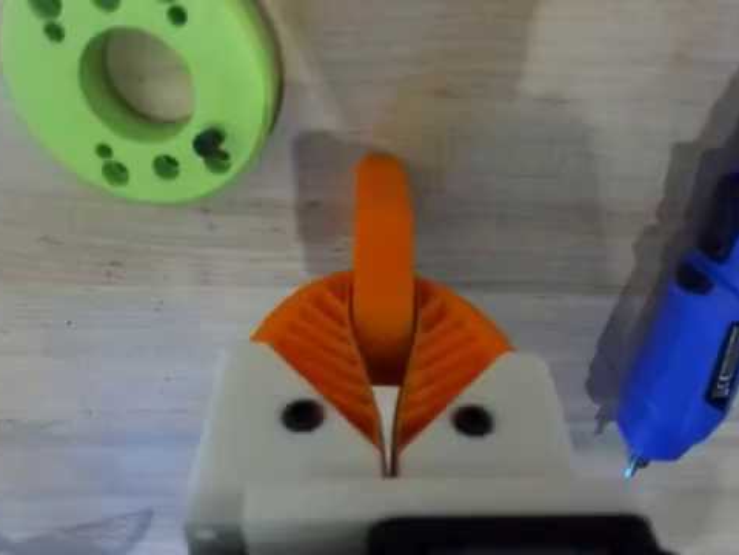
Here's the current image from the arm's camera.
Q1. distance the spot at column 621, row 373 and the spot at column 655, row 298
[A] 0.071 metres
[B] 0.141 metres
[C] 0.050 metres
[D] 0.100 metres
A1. C

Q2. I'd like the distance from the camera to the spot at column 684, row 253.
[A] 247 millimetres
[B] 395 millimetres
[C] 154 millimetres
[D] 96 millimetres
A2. A

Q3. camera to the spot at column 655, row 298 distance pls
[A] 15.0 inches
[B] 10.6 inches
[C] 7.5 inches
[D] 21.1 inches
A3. B

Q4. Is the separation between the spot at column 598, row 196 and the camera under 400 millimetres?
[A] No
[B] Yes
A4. B

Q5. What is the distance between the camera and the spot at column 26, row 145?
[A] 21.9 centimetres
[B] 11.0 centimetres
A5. A

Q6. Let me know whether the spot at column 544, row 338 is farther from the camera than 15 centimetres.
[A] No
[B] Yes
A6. B

